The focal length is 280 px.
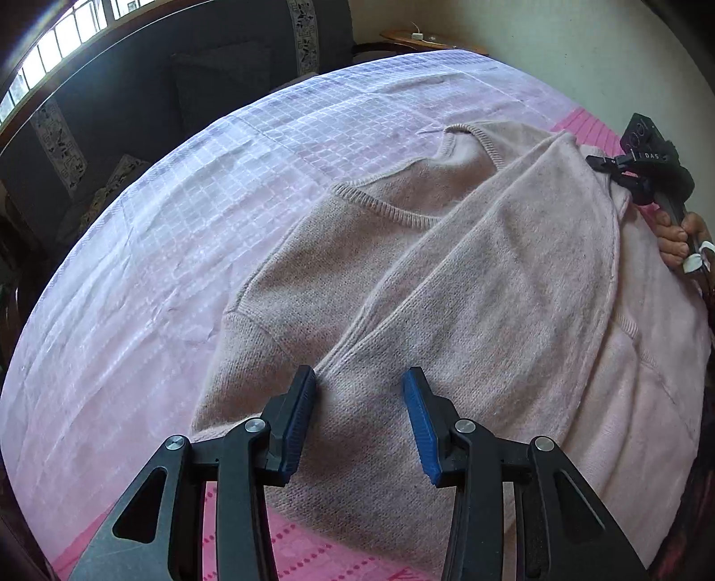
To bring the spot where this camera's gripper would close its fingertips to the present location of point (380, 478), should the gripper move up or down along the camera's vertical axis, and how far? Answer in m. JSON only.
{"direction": "down", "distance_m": 0.038}

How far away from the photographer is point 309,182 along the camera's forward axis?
19.5cm

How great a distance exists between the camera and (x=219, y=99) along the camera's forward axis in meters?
0.641

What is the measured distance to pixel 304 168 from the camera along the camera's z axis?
0.665 feet

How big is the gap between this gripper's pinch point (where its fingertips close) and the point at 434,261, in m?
0.072

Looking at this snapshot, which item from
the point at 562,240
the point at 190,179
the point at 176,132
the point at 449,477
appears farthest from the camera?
the point at 176,132

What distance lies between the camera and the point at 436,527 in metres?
0.086

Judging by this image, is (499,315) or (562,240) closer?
(499,315)

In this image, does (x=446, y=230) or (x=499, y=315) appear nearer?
(x=499, y=315)

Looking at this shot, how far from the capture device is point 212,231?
17.6 centimetres

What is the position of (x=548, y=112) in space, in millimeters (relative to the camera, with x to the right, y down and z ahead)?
(339, -341, 313)

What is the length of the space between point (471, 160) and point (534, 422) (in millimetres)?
200

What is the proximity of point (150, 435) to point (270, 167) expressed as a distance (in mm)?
220

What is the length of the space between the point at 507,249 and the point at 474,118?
230 millimetres

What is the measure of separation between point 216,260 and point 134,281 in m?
0.077

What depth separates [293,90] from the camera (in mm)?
276

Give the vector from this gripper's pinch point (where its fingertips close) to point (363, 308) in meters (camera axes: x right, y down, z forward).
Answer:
(0.003, -0.032, 0.005)

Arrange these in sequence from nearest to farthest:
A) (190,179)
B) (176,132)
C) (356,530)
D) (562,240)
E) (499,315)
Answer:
(356,530) < (499,315) < (562,240) < (190,179) < (176,132)

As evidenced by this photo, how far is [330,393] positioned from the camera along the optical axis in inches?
4.42

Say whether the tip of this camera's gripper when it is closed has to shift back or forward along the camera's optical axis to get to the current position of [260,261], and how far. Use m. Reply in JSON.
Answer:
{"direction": "forward", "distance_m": 0.035}

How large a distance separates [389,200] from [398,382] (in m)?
0.117

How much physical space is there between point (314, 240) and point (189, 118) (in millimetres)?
923

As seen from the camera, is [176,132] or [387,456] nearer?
[387,456]

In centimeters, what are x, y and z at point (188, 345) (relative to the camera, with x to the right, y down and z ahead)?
(-10.2, 2.5, 14.2)

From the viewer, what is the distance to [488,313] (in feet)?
0.424

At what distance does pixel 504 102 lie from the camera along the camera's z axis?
30.1 cm

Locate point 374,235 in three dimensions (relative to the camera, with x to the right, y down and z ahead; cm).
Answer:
(0.9, -4.1, 16.2)
